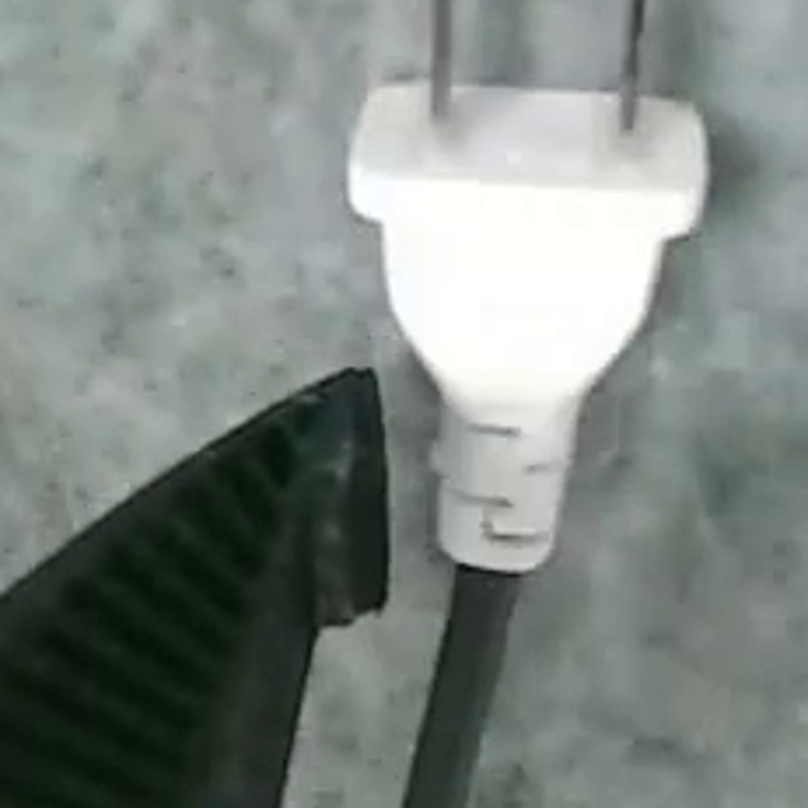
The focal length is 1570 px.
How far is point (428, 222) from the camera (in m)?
0.110
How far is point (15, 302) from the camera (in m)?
0.124
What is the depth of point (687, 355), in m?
0.126
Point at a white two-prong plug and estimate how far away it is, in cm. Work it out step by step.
Position in the image: (529, 208)
Opposite edges: (350, 173), (647, 306)
Span in pixels = sqrt((647 - 350)**2 + (306 - 173)**2) = 325 px
Real span ~ 2.4 cm
Distance = focal length * real span / span in pixels = 1570 * 2.4 / 325 = 11.6 cm
